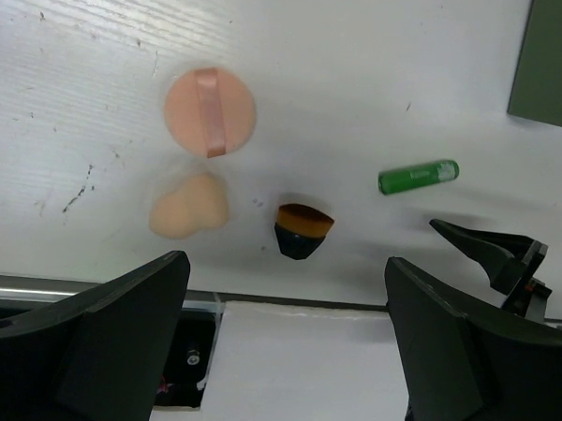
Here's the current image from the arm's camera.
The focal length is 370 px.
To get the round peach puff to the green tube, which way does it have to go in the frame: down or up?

down

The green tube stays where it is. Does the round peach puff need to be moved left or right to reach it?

right

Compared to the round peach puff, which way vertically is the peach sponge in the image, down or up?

down

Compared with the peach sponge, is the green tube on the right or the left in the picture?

right

